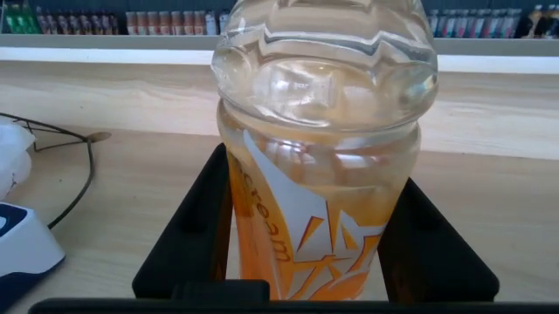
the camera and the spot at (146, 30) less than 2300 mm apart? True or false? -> true
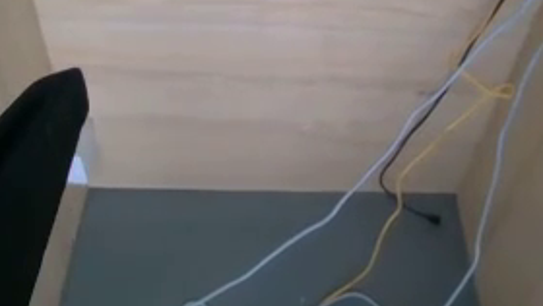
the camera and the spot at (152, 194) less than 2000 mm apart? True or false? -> true
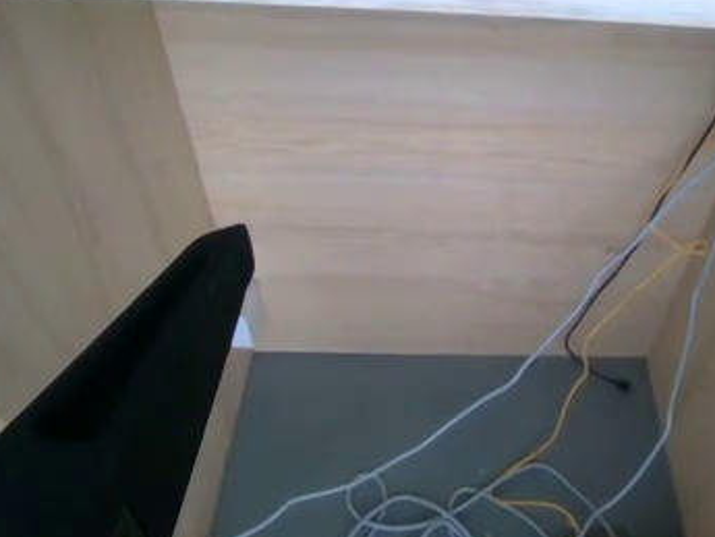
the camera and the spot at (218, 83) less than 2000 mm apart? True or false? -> true
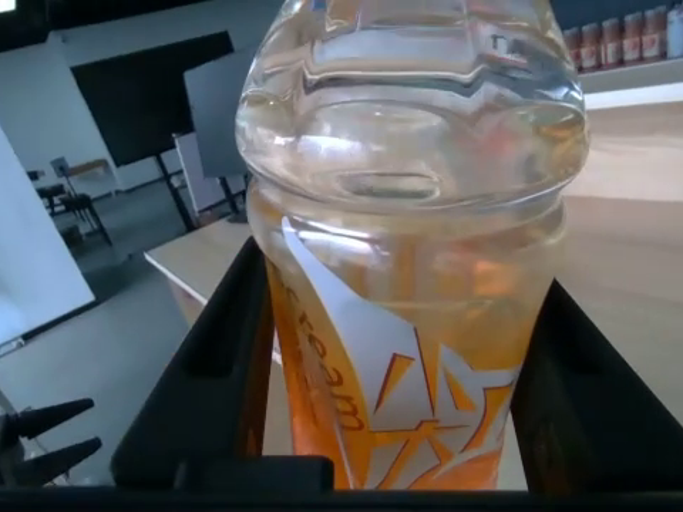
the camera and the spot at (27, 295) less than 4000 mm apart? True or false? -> true
